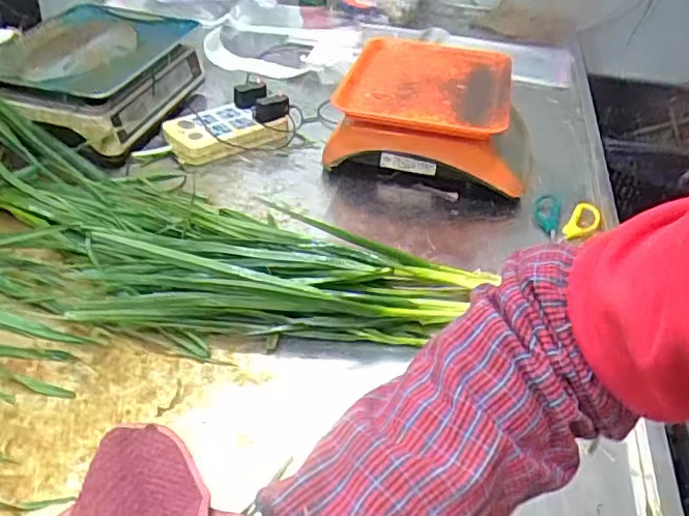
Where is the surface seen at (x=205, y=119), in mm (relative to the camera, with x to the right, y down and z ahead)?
(-210, -210, 924)

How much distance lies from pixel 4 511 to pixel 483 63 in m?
0.879

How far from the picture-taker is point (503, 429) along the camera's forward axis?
1.118 ft

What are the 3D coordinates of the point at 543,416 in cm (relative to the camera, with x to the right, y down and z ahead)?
(11.4, 9.0, 35.3)

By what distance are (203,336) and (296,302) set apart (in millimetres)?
103

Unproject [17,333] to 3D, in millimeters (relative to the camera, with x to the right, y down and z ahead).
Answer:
(-330, 76, 613)

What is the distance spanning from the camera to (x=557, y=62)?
54.64 inches

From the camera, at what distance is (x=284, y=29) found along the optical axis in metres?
1.342

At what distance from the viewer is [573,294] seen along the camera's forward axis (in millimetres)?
345

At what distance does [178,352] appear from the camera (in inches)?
24.07

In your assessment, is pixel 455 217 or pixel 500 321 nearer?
pixel 500 321

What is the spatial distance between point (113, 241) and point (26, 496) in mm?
277

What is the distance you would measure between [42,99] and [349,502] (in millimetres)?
746

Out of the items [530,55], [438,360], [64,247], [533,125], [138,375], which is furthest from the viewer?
[530,55]

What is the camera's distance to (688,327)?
0.273 meters

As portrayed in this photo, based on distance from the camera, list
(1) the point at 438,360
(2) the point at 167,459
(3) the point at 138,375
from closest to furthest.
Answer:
(1) the point at 438,360 → (2) the point at 167,459 → (3) the point at 138,375

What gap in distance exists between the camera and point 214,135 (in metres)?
0.915

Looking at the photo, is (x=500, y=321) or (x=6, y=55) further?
(x=6, y=55)

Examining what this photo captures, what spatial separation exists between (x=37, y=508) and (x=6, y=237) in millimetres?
337

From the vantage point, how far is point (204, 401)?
22.70 inches

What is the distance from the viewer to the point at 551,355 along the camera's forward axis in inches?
13.60

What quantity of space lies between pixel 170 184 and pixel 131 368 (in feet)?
1.042

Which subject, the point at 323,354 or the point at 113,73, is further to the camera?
the point at 113,73
